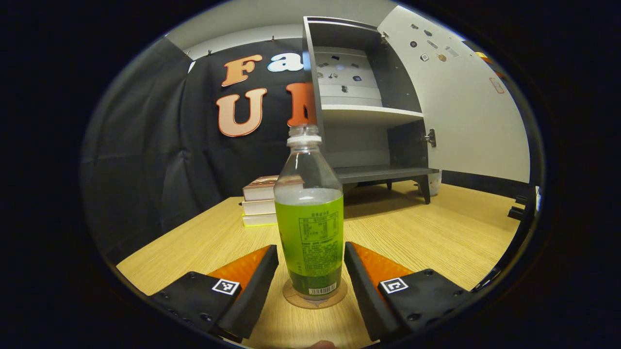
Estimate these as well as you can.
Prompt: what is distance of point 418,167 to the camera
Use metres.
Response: 0.416

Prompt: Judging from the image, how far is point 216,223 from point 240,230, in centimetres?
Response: 11.2

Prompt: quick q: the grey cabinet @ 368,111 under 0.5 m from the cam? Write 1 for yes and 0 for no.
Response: 1

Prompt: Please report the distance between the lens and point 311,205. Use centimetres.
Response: 10.6

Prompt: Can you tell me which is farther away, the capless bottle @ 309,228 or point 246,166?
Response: point 246,166

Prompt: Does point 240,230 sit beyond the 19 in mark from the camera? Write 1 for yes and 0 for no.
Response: 0

